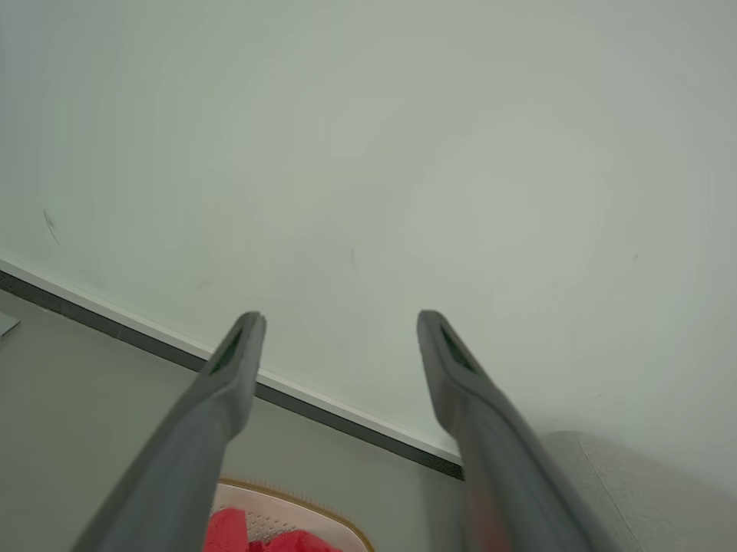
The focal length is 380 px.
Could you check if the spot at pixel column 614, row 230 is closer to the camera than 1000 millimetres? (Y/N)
Y
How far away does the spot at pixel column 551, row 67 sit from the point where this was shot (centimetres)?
52.0 centimetres
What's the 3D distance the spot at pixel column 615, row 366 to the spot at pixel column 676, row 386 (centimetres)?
15.2 centimetres
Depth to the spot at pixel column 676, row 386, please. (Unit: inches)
30.6 inches
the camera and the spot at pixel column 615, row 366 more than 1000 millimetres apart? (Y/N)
N
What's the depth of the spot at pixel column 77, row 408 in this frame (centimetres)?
52.7 centimetres
